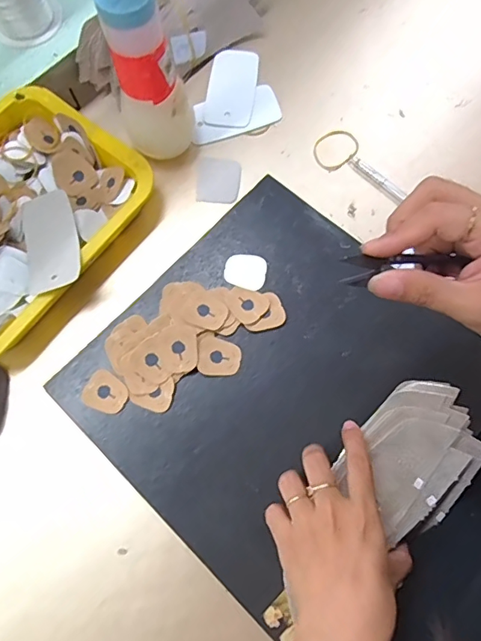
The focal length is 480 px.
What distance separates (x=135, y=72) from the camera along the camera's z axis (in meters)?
0.408

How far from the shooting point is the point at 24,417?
17.99 inches

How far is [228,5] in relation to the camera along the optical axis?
20.98 inches

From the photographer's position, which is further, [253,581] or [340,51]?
[340,51]

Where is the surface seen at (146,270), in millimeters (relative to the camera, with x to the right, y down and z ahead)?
(-98, -52, 502)

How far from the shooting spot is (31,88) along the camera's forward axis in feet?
1.645

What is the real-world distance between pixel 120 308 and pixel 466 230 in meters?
0.341

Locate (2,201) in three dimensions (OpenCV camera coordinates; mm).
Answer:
(-234, -117, 475)

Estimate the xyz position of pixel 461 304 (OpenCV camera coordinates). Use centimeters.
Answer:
(12.2, -0.9, 26.7)

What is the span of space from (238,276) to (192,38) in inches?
10.83

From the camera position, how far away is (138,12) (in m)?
0.363

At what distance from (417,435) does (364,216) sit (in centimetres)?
22.8

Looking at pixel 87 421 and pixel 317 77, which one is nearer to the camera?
pixel 87 421

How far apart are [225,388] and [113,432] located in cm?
10.5

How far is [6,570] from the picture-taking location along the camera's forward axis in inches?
16.39

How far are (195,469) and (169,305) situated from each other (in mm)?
146

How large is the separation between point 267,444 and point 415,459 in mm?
119

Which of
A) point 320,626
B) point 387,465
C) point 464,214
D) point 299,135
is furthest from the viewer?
point 299,135

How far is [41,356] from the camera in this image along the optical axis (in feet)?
1.549

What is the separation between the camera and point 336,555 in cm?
31.8

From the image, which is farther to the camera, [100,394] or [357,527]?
[100,394]

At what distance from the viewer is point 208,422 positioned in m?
0.421

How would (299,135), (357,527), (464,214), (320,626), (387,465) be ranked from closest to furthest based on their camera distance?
(464,214) → (320,626) → (357,527) → (387,465) → (299,135)
